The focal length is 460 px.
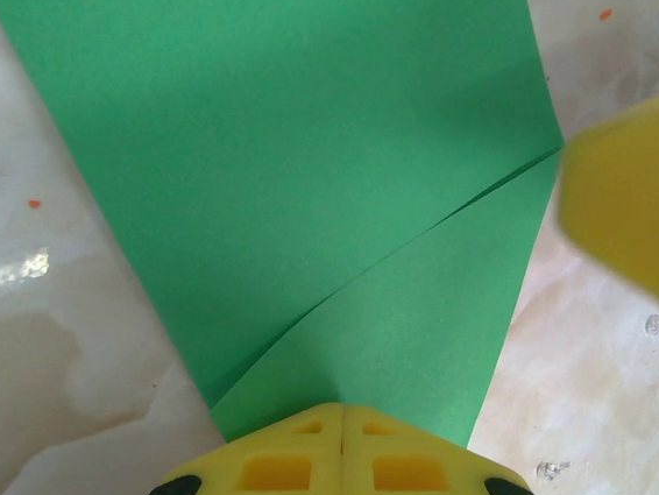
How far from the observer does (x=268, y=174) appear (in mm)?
83

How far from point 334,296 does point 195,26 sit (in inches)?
2.09

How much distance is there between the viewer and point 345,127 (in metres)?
0.087

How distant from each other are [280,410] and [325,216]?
0.039 m

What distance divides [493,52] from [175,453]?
10.1 cm

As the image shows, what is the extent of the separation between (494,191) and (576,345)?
0.051 metres

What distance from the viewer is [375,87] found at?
8.8cm

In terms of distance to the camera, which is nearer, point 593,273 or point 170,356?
point 170,356

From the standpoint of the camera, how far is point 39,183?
2.75 inches

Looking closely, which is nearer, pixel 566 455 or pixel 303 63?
pixel 303 63

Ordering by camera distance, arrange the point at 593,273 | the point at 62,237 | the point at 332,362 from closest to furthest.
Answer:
the point at 62,237, the point at 332,362, the point at 593,273

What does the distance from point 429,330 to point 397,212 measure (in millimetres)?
27

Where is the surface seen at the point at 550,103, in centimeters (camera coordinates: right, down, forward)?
(5.1, -3.3, 10.4)

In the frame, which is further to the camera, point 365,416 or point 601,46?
point 601,46

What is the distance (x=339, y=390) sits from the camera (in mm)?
93

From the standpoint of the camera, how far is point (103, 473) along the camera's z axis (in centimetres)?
7.8

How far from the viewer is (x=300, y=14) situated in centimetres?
8.1

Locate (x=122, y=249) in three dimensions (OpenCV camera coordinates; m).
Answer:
(-0.034, 0.000, 0.075)

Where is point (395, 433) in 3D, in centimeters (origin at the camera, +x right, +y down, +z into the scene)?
(1.1, 3.2, 7.7)

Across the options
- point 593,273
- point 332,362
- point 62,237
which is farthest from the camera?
point 593,273

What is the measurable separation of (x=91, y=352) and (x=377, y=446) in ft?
0.161

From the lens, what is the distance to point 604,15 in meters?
0.108

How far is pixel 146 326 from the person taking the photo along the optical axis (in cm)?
7.8
